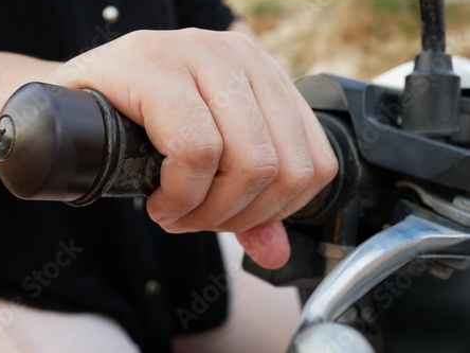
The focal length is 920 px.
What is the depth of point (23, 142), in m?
0.261
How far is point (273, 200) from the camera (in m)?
0.313
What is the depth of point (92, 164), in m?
0.268
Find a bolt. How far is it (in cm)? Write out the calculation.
Position in the image: (3, 138)
Endpoints: (1, 160), (6, 116)
Apparent size = sqrt((6 - 1)**2 + (160 - 116)**2) = 44 px
Actual size ~ 1.3 cm
Distance = focal length * actual size / apparent size = 920 * 1.3 / 44 = 27.2 cm
